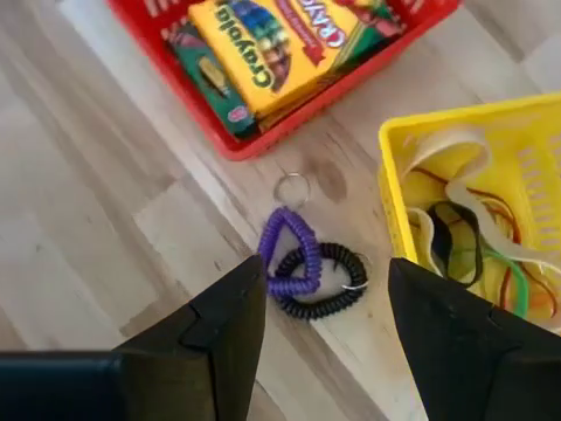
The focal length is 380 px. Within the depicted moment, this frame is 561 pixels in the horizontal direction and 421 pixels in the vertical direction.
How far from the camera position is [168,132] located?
24.1cm

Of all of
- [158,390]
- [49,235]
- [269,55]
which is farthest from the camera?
[49,235]

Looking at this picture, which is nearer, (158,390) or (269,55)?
(158,390)

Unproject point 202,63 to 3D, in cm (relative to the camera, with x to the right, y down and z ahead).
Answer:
(-4.4, -8.4, 21.9)

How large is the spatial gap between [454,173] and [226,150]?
0.14 meters

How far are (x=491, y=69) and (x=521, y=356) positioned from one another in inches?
10.01

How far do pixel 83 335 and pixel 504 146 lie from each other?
0.899ft

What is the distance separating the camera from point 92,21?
9.95 inches

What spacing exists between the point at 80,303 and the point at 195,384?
0.21 meters

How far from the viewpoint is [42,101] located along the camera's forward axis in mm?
244

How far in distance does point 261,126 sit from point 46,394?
19.3 cm

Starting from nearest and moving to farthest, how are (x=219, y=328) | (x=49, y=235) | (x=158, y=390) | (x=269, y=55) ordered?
(x=158, y=390), (x=219, y=328), (x=269, y=55), (x=49, y=235)

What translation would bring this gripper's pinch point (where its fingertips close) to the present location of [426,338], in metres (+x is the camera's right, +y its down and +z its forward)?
(0.016, 0.008, -0.028)

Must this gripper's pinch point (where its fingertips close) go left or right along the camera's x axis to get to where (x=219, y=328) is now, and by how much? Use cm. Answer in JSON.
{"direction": "left", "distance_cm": 2.6}

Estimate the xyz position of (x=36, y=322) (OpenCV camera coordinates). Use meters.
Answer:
(-0.140, 0.064, 0.222)

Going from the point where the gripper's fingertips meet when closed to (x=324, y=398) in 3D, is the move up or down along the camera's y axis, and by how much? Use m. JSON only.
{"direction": "down", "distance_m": 0.089}

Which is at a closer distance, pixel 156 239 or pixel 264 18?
pixel 264 18

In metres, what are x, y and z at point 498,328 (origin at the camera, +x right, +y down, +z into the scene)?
(0.038, 0.020, 0.063)

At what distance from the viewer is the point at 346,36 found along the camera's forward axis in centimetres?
21.0

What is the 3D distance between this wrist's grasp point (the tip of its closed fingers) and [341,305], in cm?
11.6

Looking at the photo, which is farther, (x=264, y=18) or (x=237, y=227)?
(x=237, y=227)

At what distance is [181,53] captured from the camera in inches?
8.62

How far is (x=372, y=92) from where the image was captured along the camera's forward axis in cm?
24.7

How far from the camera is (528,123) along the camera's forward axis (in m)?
0.20

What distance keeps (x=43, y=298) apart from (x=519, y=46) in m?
0.35

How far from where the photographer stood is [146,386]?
3.7cm

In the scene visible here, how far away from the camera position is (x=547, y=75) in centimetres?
25.0
